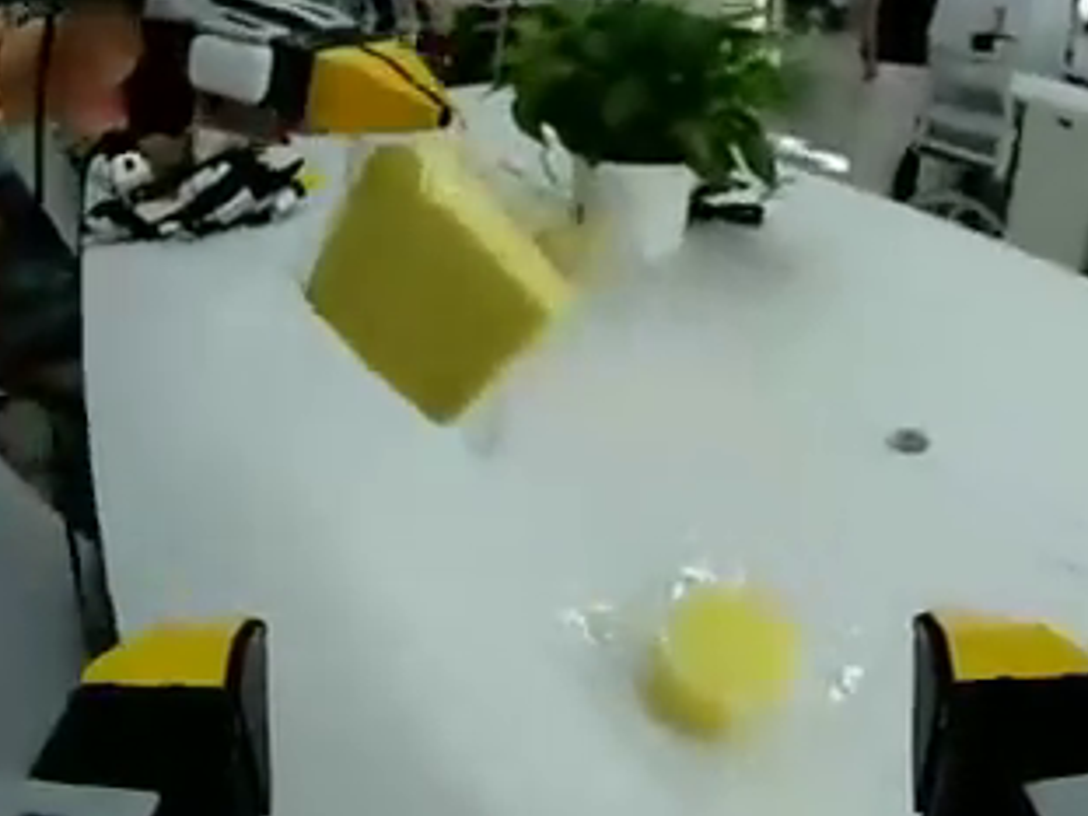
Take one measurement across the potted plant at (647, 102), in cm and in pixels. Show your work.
Physical span ≈ 30.5 cm
Opposite edges: (647, 1), (647, 257)
Span in the image = 257 − 1 = 256 px
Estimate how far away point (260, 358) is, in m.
0.683
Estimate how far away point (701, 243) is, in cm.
97.6
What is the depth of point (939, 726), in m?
0.074
